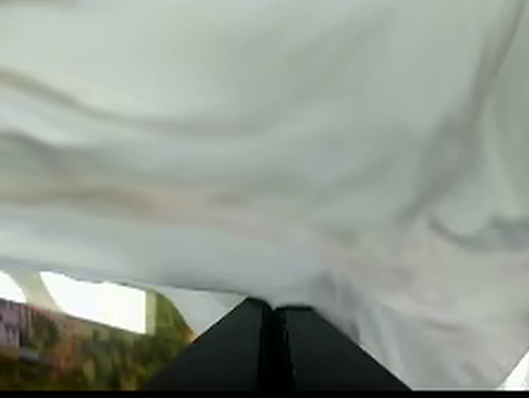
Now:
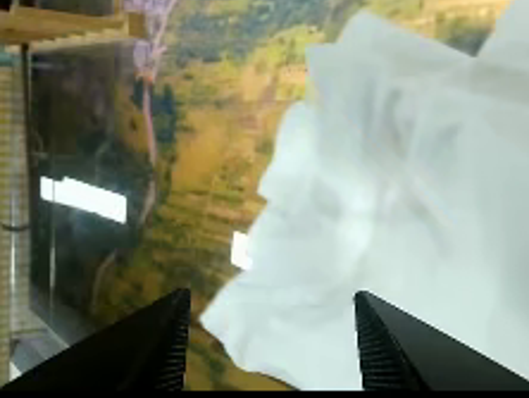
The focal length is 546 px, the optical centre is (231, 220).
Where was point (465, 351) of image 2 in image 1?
on the gripper
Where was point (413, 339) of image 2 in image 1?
on the gripper
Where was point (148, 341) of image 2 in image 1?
on the gripper
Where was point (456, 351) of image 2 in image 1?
on the gripper
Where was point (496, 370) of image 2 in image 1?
on the gripper
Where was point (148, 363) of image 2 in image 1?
on the gripper
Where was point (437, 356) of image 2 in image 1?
on the gripper
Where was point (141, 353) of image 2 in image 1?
on the gripper
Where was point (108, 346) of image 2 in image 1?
on the gripper
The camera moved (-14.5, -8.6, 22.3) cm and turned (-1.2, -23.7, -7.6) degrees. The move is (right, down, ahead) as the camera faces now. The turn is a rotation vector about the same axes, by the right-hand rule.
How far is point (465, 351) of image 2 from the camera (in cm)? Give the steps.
Same point in image 1: it moves with the camera, so can't triangulate
Depth ≈ 11.8 cm
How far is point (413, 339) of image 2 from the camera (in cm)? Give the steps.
Same point in image 1: it moves with the camera, so can't triangulate
Depth ≈ 12.5 cm
